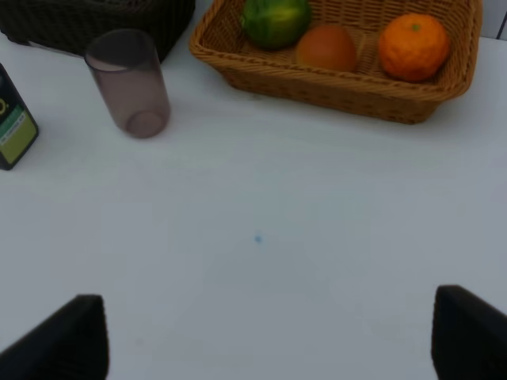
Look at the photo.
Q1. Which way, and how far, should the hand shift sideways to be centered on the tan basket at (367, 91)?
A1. 11 centimeters to the right to line up with the tan basket.

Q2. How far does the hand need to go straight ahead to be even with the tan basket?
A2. 38 centimeters along the approach axis.

